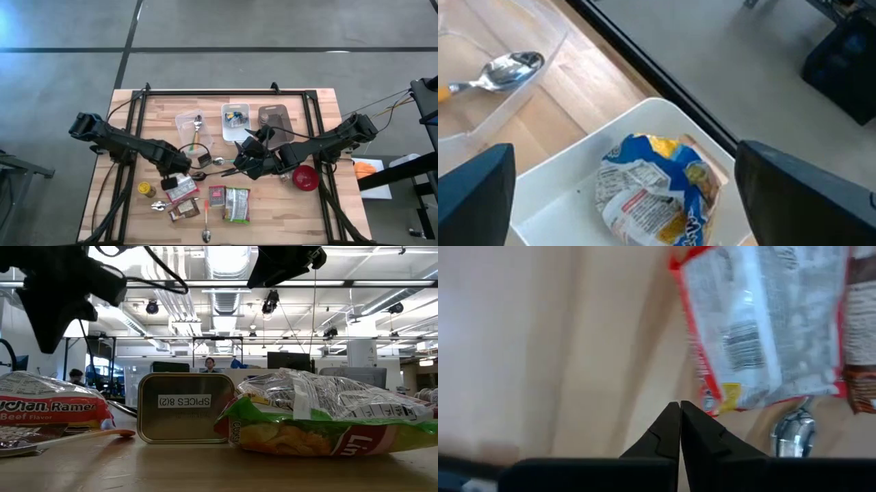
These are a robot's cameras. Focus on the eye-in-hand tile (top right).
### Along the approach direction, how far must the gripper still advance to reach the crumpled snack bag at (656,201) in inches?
6.6 inches

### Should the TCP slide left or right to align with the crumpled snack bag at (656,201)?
right

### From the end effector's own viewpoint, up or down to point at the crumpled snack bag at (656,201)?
down

